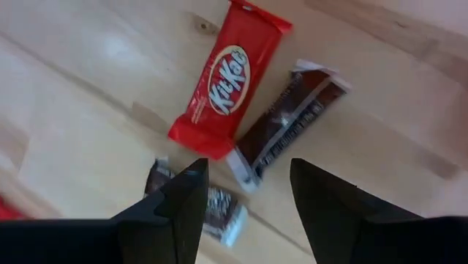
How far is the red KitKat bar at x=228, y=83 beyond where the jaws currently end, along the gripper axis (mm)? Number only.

33

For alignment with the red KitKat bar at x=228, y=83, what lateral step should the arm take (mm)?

13 to the left

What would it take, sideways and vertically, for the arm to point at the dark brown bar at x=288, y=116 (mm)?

16 to the right and 21 up

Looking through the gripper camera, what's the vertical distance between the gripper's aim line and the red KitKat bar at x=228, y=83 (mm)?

34 up

